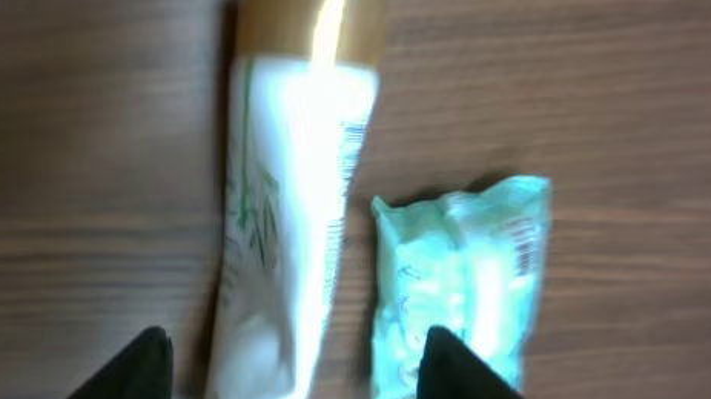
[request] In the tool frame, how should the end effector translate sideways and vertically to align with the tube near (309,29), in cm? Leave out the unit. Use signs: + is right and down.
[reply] +0.7, -4.7
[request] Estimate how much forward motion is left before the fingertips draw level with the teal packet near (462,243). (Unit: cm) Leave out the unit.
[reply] 9.9
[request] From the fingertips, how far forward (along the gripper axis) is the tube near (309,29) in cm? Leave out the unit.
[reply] 8.1
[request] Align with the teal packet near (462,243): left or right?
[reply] right
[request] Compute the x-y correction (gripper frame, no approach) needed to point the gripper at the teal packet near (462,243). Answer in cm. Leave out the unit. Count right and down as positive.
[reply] +7.1, +4.1
